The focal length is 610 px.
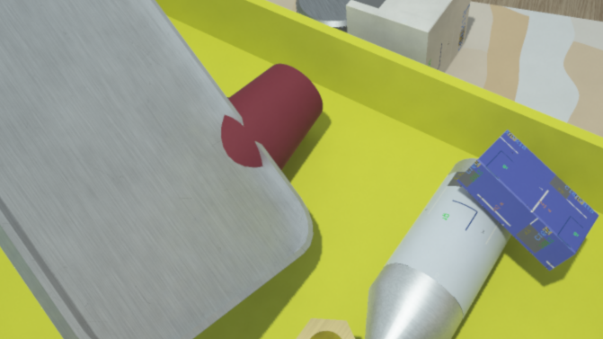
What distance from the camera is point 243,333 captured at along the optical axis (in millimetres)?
453

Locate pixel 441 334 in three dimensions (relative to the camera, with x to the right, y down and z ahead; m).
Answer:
(0.091, 0.107, 0.390)

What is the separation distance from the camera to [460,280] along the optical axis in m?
0.399

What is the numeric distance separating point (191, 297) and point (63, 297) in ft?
0.244

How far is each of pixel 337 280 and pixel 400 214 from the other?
0.078 m

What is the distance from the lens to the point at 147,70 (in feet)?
1.476

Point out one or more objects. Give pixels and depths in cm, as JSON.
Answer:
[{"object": "nut", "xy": [318, 334], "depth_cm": 38.1}, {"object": "box", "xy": [414, 8], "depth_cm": 52.3}, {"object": "tray", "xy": [100, 147], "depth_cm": 38.6}]

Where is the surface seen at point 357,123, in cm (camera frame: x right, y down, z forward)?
(5.2, -4.3, 56.6)

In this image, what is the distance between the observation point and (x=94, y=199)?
36.3 cm

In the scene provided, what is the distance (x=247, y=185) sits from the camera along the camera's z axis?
449mm

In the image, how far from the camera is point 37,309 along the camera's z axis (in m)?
0.483

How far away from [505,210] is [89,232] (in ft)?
0.854

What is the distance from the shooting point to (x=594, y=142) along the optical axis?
0.436 meters

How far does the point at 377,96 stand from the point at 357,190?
0.312ft

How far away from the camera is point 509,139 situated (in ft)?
1.371
